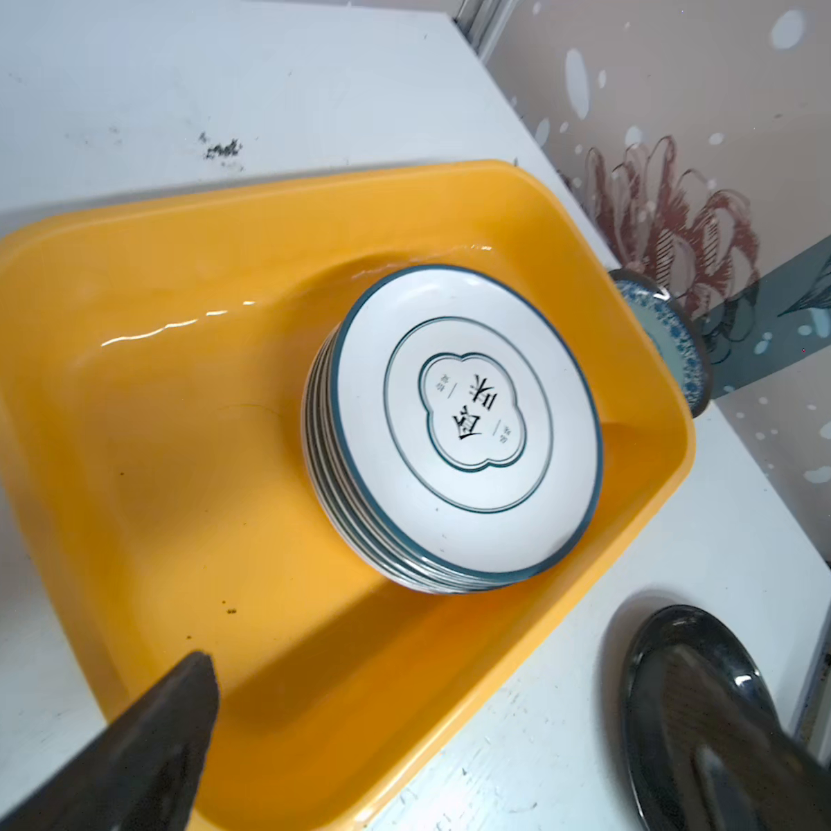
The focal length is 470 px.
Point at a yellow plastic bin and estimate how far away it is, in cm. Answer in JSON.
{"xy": [146, 321], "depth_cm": 24.7}
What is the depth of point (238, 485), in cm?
24.8
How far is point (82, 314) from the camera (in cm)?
21.9
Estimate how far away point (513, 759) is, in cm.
26.2
